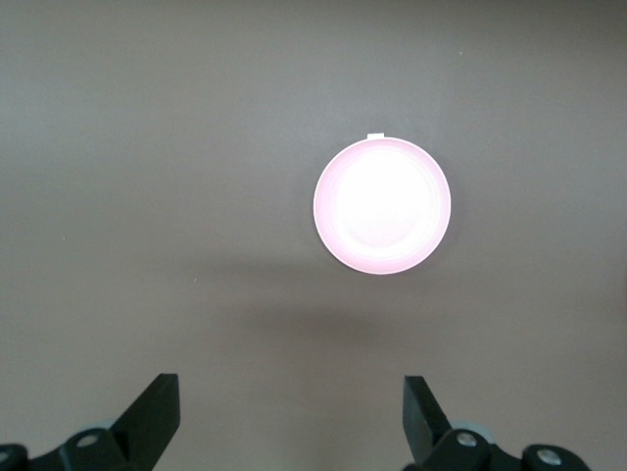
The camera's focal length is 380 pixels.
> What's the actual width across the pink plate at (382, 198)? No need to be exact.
I'd say 20 centimeters.
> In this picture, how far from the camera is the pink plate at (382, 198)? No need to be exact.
56 centimeters or so.
